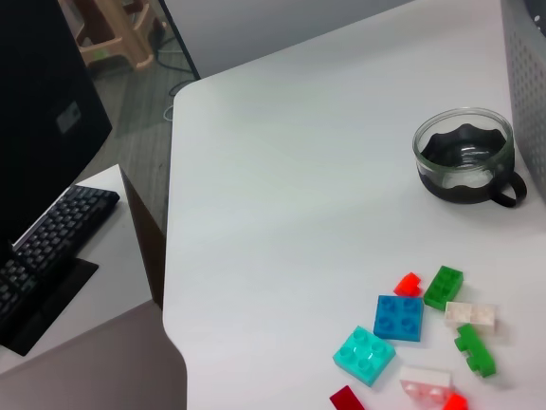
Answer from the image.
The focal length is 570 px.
Prompt: To sit in the horizontal centre of the image, should the teal block seen at [363, 355] move right or left?
(a) left
(b) right
Response: (a) left

Prompt: Is the teal block seen at [363, 355] skinnier than 1.6 centimeters?
(a) Yes
(b) No
Response: (b) No

